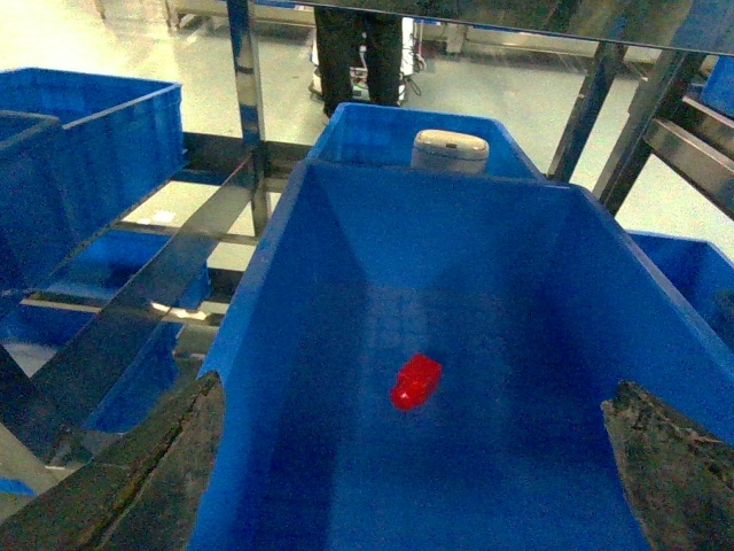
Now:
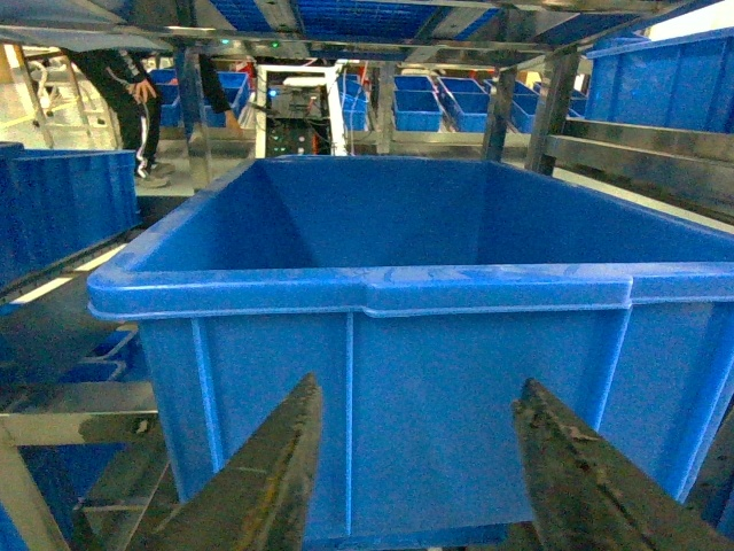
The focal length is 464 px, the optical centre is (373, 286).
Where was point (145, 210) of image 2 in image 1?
[191, 149]
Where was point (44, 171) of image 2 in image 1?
[86, 133]
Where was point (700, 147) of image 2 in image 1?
out of view
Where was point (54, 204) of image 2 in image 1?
[97, 170]
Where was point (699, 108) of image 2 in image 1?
out of view
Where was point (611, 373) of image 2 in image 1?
out of view
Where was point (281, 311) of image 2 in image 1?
out of view
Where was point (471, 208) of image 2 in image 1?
[543, 238]
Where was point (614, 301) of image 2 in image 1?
out of view
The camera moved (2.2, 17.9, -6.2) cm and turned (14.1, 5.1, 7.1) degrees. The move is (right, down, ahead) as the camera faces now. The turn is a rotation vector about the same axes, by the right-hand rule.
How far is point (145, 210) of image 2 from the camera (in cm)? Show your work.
Match in image 1: (191, 149)
Lens distortion: small
With the camera's turn undone = (191, 149) rotated by (-14.1, -5.1, -7.1) degrees = (140, 290)
Shift in y = 290 - 210 = 80 px
Pixels from centre = 290 - 286 = 4 px
Depth = (focal length × move down - pixels from centre × move ahead) / shift = (464 × 17.9 - 4 × (-6.2)) / 80 = (8305.6 - (-24.8)) / 80 = 8330.4 / 80 = 104.1 cm
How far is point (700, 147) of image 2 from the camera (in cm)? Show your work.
Match in image 1: out of view, so can't triangulate
Depth ≈ 65.4 cm
